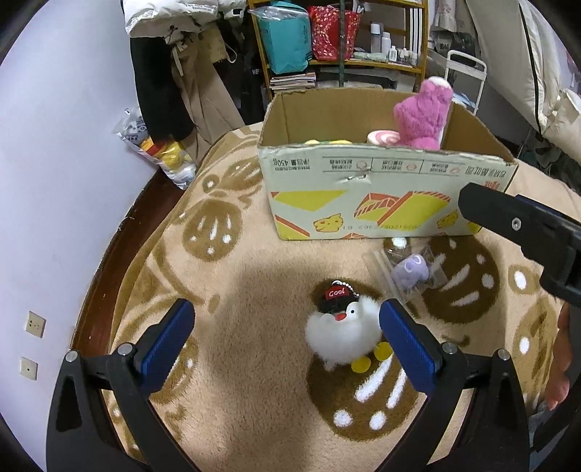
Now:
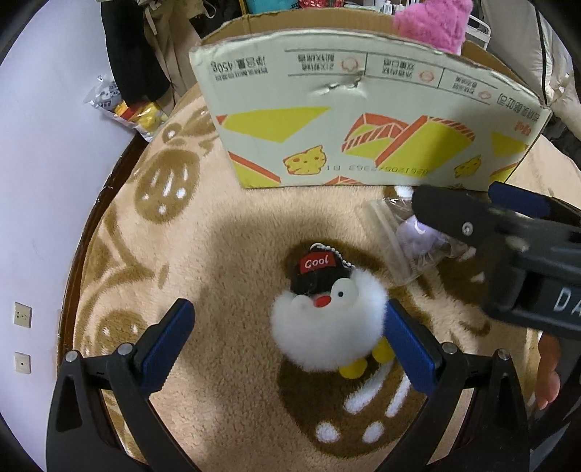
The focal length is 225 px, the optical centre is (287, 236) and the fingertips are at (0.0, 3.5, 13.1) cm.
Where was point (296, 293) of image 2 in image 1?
[323, 312]
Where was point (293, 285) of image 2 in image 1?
[320, 308]
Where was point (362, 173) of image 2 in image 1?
[368, 230]
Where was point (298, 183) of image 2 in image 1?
[322, 237]
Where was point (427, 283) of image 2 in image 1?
[414, 307]
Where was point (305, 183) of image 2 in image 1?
[327, 238]
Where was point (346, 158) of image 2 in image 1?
[356, 221]
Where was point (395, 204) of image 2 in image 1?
[391, 253]
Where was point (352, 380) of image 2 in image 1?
[360, 374]
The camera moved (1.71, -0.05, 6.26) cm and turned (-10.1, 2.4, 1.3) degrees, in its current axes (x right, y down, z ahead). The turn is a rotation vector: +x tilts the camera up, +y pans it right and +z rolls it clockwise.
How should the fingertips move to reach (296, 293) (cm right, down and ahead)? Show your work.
In image 1: (323, 312)
Lens distortion: too large to triangulate
Depth ≈ 11.2 cm
Right of the camera = (x - centre x) · depth / focal length = (296 - 287) · 11.2 / 225 = 0.4 cm
Down from the camera = (y - centre y) · depth / focal length = (293 - 236) · 11.2 / 225 = 2.8 cm
From the fingertips = (right, down, depth) - fingertips = (0.4, 2.8, 11.2) - (0.0, 3.5, 13.1) = (0.4, -0.7, -1.9) cm
Would closing now pinch that exact spot? maybe
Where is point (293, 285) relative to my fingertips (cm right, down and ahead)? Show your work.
In image 1: (320, 308)
Lens distortion: too large to triangulate
Depth ≈ 11.6 cm
Right of the camera = (x - centre x) · depth / focal length = (293 - 287) · 11.6 / 225 = 0.3 cm
Down from the camera = (y - centre y) · depth / focal length = (285 - 236) · 11.6 / 225 = 2.5 cm
From the fingertips = (right, down, depth) - fingertips = (0.3, 2.5, 11.6) - (0.0, 3.5, 13.1) = (0.3, -1.0, -1.5) cm
Would closing now pinch that exact spot? maybe
